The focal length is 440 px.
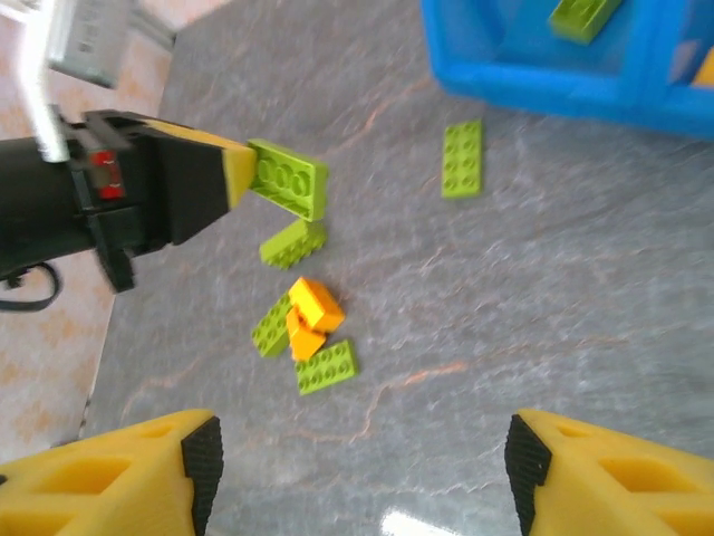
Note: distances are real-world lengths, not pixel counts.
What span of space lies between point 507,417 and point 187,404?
1.221ft

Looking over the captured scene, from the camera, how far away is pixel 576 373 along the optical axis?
287 mm

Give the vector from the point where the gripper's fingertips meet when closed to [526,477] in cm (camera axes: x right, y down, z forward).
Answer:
(3.1, 0.6, -1.0)

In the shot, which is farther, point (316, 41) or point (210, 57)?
point (210, 57)

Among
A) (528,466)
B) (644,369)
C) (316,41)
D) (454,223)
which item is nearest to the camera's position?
(528,466)

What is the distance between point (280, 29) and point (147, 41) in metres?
0.366

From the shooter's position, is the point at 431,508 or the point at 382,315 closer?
the point at 431,508

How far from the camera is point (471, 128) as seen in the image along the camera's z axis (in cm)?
36.2

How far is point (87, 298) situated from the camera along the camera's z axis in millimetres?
715

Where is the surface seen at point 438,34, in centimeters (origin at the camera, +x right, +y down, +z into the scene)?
(5.7, -16.8, 31.7)

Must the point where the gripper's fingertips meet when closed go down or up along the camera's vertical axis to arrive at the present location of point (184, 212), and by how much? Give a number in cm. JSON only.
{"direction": "up", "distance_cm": 6.2}

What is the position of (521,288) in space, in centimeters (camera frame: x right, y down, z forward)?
(11.8, 1.8, 32.0)

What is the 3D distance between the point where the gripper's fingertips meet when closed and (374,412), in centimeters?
28.8

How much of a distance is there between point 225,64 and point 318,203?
50.6cm

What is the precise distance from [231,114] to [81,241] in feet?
1.469

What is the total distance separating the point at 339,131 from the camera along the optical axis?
1.533 feet

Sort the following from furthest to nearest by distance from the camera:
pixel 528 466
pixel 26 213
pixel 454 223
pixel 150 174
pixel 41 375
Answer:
pixel 41 375 > pixel 454 223 > pixel 150 174 > pixel 26 213 > pixel 528 466

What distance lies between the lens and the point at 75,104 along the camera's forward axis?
0.696 meters

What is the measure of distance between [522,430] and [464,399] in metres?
0.255

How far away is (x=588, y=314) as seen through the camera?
0.291 m

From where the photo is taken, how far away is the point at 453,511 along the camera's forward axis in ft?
1.022

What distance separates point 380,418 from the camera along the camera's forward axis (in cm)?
36.2

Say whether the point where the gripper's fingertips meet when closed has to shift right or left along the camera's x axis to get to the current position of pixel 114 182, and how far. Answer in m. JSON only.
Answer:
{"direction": "left", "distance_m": 0.105}

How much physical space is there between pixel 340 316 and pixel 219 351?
7.09 inches

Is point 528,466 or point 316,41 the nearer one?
point 528,466

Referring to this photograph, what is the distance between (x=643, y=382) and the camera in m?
0.265

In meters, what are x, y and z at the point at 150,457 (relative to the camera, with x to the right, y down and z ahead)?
(-0.033, 0.030, 0.068)
